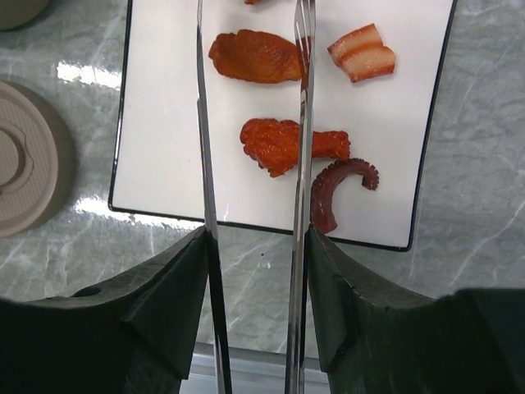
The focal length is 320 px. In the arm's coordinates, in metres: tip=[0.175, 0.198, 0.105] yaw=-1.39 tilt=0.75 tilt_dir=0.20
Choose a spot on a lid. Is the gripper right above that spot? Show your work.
Lid: at (37, 151)
Where the gripper would land: (264, 206)
Error right in the image ≈ -0.162 m
Error up in the image ≈ 0.041 m
Image right, in the arm's axes = (cos(yaw), sin(yaw)) = (cos(-1.39), sin(-1.39)) = (0.180, -0.984)
Image up, in the arm's axes = (-sin(yaw), cos(yaw)) = (0.984, 0.180)
Move = error right · image right + error up · image up = -0.162 · (0.180, -0.984) + 0.041 · (0.984, 0.180) = (0.011, 0.167) m
New position = tip + move = (0.175, 0.198) + (0.011, 0.167) = (0.186, 0.365) m
Distance to move = √(0.011² + 0.167²) = 0.167 m
Lined up (within 0.02 m)? 0.167 ≥ 0.02, so no
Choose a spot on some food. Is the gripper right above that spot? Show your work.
Food: at (248, 55)
Where the gripper would land: (264, 206)
Error right in the image ≈ -0.009 m
Error up in the image ≈ 0.101 m
Image right, in the arm's axes = (cos(yaw), sin(yaw)) = (cos(-1.39), sin(-1.39)) = (0.180, -0.984)
Image up, in the arm's axes = (-sin(yaw), cos(yaw)) = (0.984, 0.180)
Move = error right · image right + error up · image up = -0.009 · (0.180, -0.984) + 0.101 · (0.984, 0.180) = (0.098, 0.027) m
New position = tip + move = (0.175, 0.198) + (0.098, 0.027) = (0.273, 0.225) m
Distance to move = √(0.098² + 0.027²) = 0.102 m
Lined up (within 0.02 m)? 0.102 ≥ 0.02, so no
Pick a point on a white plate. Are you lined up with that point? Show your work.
White plate: at (383, 111)
Where the gripper would land: (264, 206)
Error right in the image ≈ 0.083 m
Error up in the image ≈ 0.067 m
Image right, in the arm's axes = (cos(yaw), sin(yaw)) = (cos(-1.39), sin(-1.39)) = (0.180, -0.984)
Image up, in the arm's axes = (-sin(yaw), cos(yaw)) = (0.984, 0.180)
Move = error right · image right + error up · image up = 0.083 · (0.180, -0.984) + 0.067 · (0.984, 0.180) = (0.081, -0.070) m
New position = tip + move = (0.175, 0.198) + (0.081, -0.070) = (0.256, 0.128) m
Distance to move = √(0.081² + (-0.070)²) = 0.107 m
Lined up (within 0.02 m)? 0.107 ≥ 0.02, so no
